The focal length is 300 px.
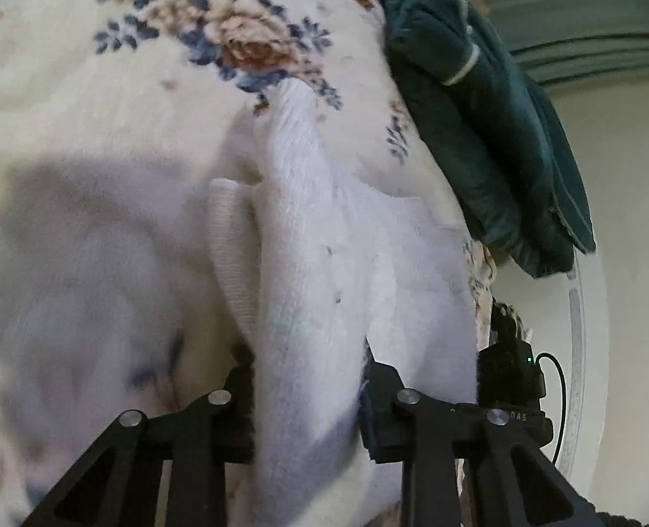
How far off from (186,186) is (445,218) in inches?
18.14

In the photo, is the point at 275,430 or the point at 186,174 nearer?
the point at 275,430

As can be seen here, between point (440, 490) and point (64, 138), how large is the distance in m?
0.182

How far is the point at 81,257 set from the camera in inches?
3.81

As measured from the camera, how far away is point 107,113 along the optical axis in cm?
10.8

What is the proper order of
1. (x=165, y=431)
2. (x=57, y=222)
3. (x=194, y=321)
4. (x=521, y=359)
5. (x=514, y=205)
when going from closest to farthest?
(x=165, y=431), (x=57, y=222), (x=194, y=321), (x=521, y=359), (x=514, y=205)

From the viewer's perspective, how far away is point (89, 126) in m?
0.100

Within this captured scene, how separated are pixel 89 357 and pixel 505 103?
61.0 cm

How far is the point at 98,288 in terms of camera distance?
10.2cm

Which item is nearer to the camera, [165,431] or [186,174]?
[165,431]

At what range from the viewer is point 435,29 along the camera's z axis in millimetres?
367

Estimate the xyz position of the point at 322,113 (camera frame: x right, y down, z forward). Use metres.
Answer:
(-0.001, -0.140, 0.256)

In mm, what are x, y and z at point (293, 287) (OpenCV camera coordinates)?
(-9, 7, 84)

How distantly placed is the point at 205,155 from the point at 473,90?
46.1cm

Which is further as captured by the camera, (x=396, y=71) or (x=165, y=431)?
(x=396, y=71)

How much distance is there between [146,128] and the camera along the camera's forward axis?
12.7 centimetres

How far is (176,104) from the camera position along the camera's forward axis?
14.3 centimetres

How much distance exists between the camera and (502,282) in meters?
0.892

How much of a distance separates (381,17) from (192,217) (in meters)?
0.584

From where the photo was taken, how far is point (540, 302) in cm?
80.4

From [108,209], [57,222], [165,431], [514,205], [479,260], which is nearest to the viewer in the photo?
[165,431]

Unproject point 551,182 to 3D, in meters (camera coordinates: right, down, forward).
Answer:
(0.493, -0.171, 0.496)

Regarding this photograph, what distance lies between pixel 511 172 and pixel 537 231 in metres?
0.194
